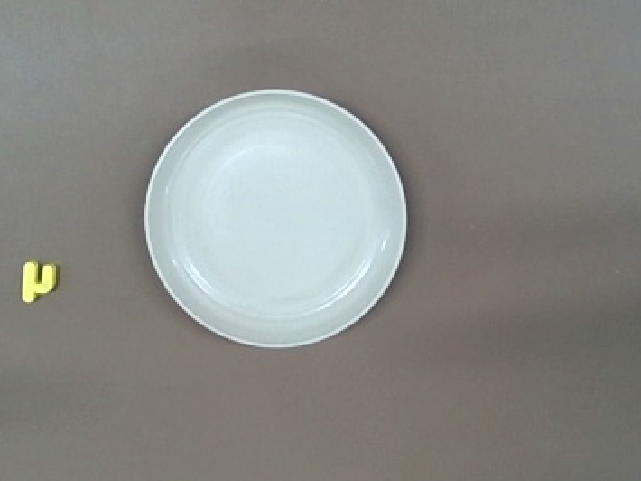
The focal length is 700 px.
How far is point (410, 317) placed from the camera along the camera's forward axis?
1.879 feet

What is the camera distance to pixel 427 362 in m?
0.580

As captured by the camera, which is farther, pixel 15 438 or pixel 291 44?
pixel 15 438

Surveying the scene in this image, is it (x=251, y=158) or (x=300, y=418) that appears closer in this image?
(x=251, y=158)

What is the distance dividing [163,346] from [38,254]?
0.410 feet

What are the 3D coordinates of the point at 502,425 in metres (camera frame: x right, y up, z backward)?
(0.155, -0.158, -0.591)

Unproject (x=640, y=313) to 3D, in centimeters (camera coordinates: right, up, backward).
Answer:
(26.3, -6.0, -57.2)

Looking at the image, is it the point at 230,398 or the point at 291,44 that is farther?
the point at 230,398

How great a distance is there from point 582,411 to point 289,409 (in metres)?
0.248

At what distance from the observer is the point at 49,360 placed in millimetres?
580

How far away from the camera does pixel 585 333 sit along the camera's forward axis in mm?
575

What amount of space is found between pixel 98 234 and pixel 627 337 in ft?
1.447

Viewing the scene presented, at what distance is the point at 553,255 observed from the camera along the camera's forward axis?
56.3 cm

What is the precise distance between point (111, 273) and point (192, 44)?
0.633 feet

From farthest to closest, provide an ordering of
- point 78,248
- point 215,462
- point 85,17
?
point 215,462, point 78,248, point 85,17

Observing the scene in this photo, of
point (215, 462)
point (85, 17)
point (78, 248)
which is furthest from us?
point (215, 462)

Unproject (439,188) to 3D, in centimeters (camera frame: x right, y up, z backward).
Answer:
(9.4, 4.0, -55.3)

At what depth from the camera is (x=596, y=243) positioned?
56.1cm

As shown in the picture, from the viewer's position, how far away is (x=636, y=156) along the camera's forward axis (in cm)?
54.8

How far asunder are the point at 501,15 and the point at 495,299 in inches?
8.69

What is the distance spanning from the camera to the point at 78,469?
1.967 feet

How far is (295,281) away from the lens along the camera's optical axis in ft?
1.844

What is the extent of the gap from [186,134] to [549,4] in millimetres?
288
